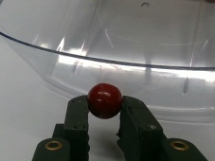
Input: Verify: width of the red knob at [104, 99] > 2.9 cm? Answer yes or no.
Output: no
